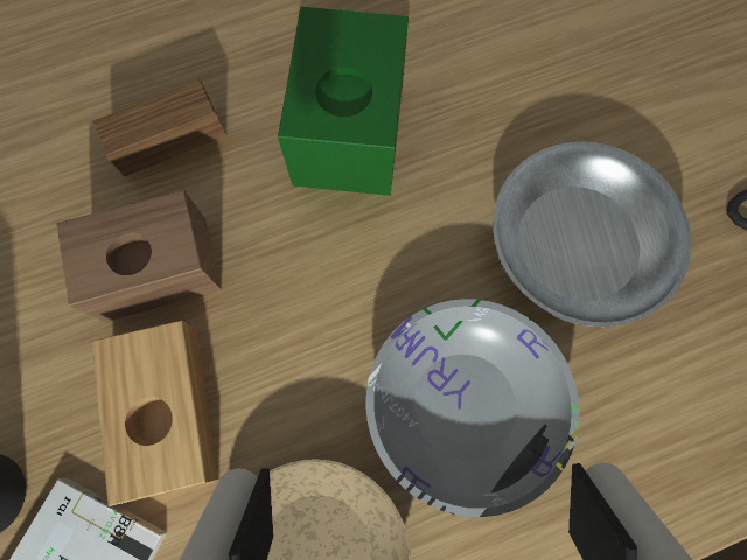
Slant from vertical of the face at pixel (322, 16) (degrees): 90 deg
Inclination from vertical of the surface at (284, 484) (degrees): 44 deg
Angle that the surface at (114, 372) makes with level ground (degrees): 0 deg
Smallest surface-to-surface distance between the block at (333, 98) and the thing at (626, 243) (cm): 5.7 centimeters
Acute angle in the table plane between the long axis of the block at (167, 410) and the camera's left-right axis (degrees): 77 deg
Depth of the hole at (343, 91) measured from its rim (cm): 0.5 centimeters
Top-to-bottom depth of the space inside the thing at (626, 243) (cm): 1.9 centimeters
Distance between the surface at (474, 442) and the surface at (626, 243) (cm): 14.1 centimeters
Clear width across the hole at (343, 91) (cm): 2.9 centimeters
